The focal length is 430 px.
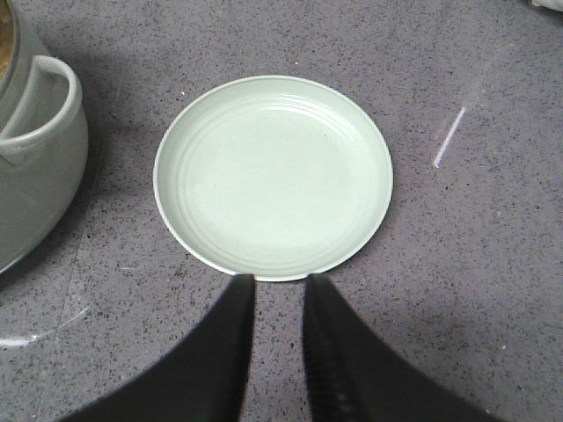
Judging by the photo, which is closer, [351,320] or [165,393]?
[165,393]

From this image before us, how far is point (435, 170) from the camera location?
39.5 centimetres

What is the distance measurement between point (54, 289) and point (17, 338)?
0.133 feet

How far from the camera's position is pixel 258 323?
1.078ft

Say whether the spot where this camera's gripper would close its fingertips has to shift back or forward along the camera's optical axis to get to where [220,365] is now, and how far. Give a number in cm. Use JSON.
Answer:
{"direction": "back", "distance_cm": 4.6}

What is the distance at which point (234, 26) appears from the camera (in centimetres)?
47.7

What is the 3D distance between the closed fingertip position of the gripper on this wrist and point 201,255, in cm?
21.3

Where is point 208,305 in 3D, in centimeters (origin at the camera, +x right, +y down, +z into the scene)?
(-5.6, 8.3, 33.4)

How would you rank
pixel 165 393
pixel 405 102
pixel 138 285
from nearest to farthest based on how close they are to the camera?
pixel 165 393
pixel 138 285
pixel 405 102

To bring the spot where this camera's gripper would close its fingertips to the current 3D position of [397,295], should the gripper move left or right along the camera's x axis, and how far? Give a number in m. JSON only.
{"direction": "right", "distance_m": 0.090}

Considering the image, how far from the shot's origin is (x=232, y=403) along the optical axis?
69mm

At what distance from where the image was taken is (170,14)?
0.484 m

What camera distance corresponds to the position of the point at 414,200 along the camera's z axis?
1.250ft

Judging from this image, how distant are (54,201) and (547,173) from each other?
41.3cm

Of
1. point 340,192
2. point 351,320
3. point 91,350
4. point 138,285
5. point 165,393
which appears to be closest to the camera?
point 165,393

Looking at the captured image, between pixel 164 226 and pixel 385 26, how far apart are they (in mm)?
320

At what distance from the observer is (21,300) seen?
13.22 inches

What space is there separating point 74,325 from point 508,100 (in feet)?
1.428

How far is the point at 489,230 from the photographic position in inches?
14.53

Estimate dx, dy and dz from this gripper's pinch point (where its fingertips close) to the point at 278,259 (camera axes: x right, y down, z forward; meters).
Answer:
(-0.002, 0.019, 0.220)

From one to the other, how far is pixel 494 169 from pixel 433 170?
5.6 centimetres

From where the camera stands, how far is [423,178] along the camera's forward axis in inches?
15.40

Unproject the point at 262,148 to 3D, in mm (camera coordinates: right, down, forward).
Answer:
(-17, -44, 392)

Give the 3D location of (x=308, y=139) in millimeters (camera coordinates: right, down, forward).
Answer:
(25, -52, 395)

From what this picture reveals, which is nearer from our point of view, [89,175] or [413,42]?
[89,175]

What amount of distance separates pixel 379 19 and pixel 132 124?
288mm
